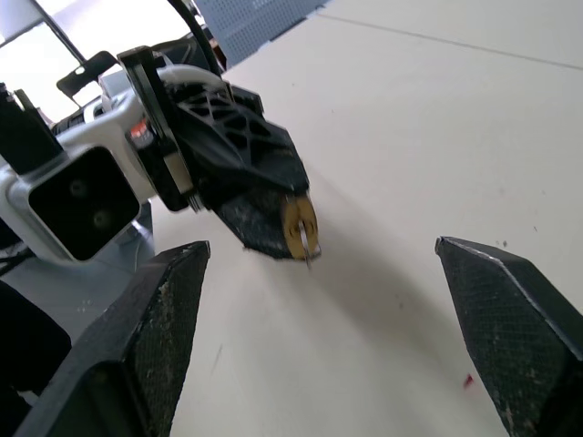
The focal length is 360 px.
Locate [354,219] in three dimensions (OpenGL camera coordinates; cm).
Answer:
(4.9, -0.1, -26.2)

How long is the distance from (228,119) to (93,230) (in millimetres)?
74

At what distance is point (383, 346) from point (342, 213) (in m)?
0.11

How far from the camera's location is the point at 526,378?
6.4 cm

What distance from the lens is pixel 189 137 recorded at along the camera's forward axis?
0.13 meters

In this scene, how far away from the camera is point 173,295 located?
75 mm

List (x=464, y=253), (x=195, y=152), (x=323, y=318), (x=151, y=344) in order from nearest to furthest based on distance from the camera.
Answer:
1. (x=151, y=344)
2. (x=464, y=253)
3. (x=195, y=152)
4. (x=323, y=318)

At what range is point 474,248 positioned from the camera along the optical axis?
0.279 ft

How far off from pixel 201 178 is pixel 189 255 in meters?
0.07

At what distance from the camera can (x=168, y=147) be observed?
0.14 m

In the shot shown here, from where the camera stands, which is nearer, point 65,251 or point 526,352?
point 526,352

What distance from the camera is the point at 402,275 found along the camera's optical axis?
21.3cm

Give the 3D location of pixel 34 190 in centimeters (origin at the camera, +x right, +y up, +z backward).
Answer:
(-9.0, 1.0, -12.5)

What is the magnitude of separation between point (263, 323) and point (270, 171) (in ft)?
0.51

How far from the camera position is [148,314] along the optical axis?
0.208ft

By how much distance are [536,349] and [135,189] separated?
0.15 meters

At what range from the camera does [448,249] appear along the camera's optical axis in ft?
0.32

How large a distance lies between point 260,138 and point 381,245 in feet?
0.49

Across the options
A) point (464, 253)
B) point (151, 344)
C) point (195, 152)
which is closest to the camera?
point (151, 344)

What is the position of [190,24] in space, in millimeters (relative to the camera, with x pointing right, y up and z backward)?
(-46, 92, -167)

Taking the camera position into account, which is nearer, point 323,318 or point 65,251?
point 65,251

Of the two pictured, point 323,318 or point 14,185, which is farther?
point 323,318

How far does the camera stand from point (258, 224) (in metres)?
0.14
